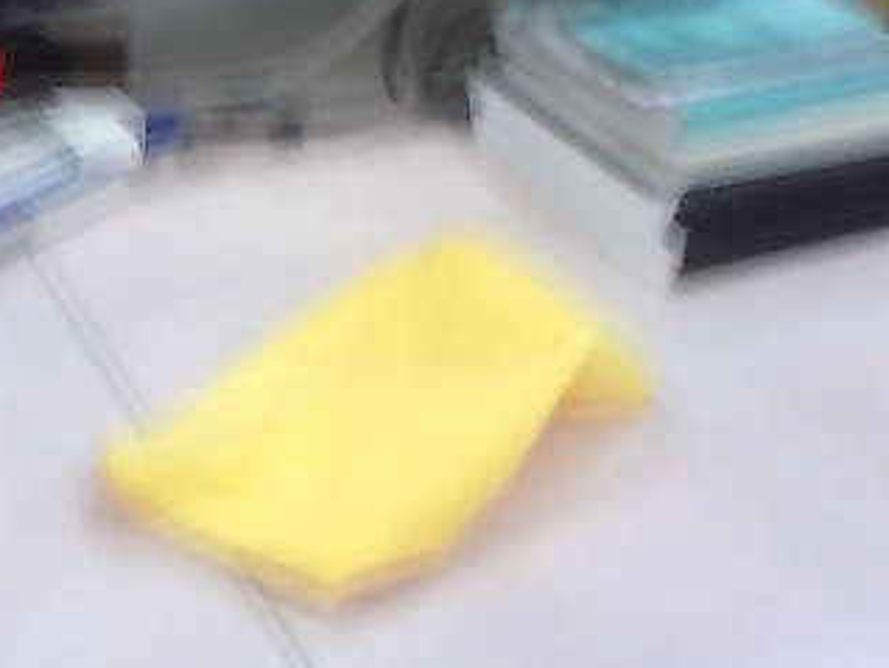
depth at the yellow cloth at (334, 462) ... 51.2 centimetres
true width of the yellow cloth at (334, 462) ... 19.2 centimetres
